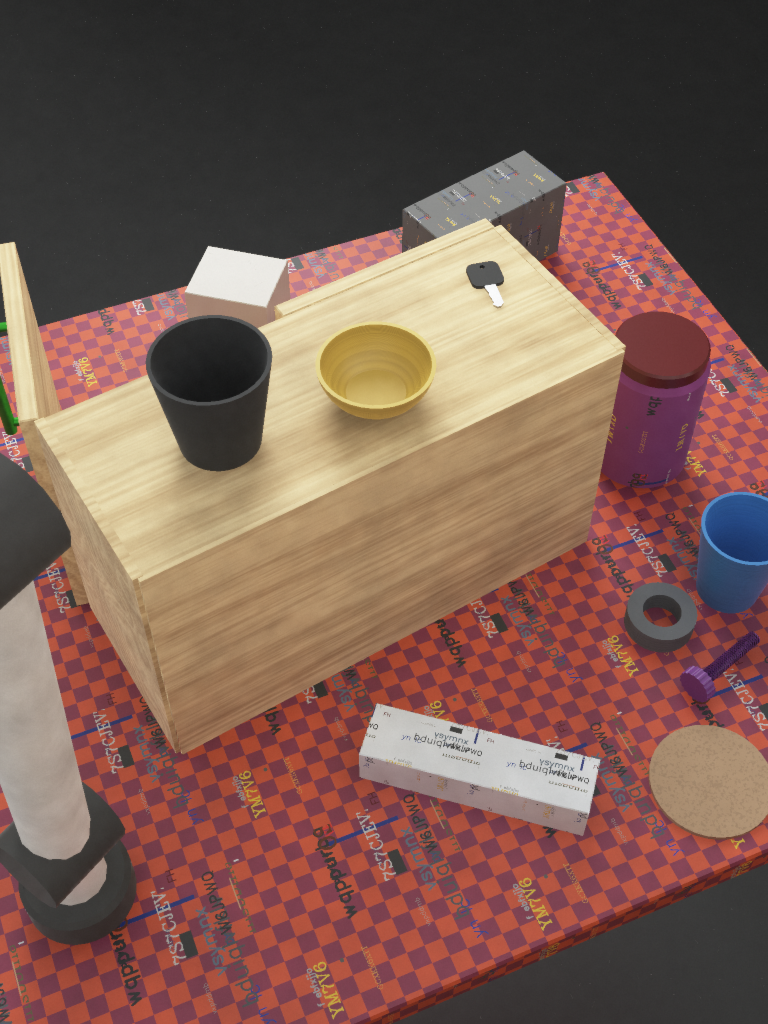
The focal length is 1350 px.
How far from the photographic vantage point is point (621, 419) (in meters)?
1.16

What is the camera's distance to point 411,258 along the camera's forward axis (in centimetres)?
105.9

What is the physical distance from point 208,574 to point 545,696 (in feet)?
1.07

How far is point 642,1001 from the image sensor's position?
184.1cm

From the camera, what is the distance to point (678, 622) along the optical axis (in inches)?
43.52

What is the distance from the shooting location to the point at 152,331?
1341 mm

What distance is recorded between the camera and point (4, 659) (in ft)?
2.13

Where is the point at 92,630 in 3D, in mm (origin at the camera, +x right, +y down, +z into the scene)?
(-243, 99, 1122)

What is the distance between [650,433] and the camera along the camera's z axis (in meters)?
1.15

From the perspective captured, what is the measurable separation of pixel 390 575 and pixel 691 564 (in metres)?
0.29

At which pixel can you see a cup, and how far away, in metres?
[740,540], 1.139 metres

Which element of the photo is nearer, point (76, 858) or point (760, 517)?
point (76, 858)

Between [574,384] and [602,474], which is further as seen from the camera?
[602,474]

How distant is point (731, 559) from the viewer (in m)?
1.06

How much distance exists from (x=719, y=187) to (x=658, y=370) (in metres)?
1.97

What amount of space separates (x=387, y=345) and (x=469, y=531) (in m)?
0.17

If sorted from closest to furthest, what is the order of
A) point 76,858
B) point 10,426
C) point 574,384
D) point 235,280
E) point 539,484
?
point 76,858 → point 574,384 → point 539,484 → point 10,426 → point 235,280

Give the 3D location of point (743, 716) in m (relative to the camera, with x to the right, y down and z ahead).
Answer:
(0.287, 0.163, 1.073)
